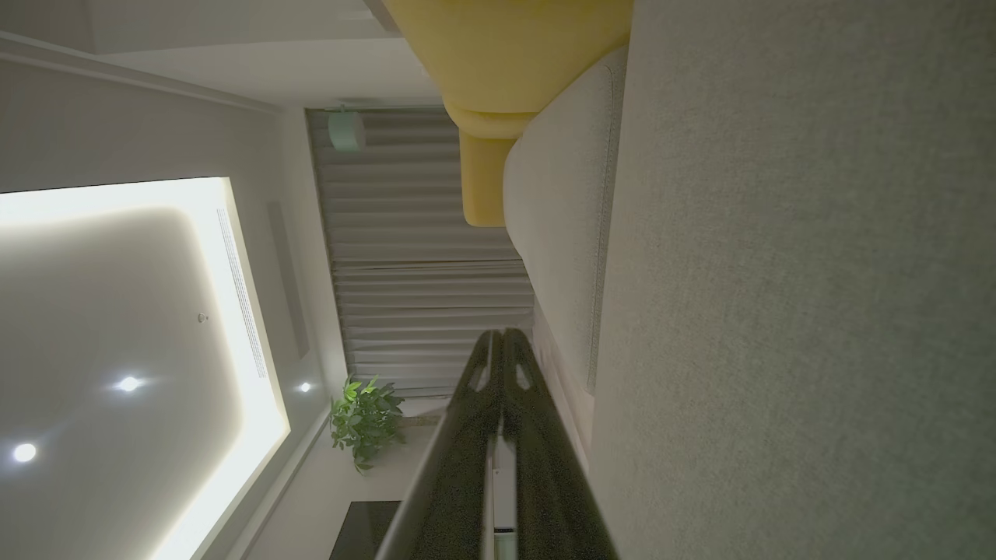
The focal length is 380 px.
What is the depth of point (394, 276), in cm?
393.9
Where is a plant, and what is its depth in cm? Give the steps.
Pixel: (364, 414)
Edge pixels: (344, 390), (388, 444)
Apparent span = √((388 - 344)² + (444 - 390)²) = 70 px
Real span ≈ 68.4 cm
Depth = focal length · real span / apparent span = 380 · 68.4 / 70 = 371.3 cm
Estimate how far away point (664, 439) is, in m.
0.25
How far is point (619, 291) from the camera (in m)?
0.34
